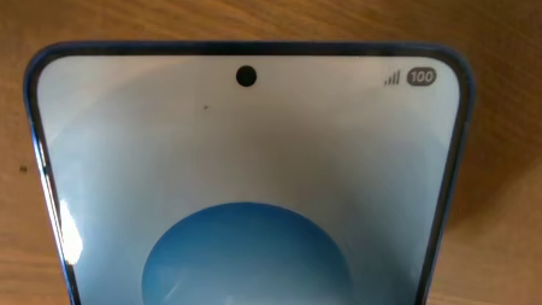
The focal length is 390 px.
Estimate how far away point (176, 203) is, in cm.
7.3
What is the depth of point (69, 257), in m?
0.078
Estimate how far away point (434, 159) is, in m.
0.069
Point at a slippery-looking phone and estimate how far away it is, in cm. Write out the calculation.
Location: (248, 160)
Opposite edges: (56, 232), (440, 232)
Span in pixels = 440 - 56 = 384 px
Real span ≈ 7.4 cm
Distance from the camera = focal length · real span / span in pixels = 390 · 7.4 / 384 = 7.5 cm
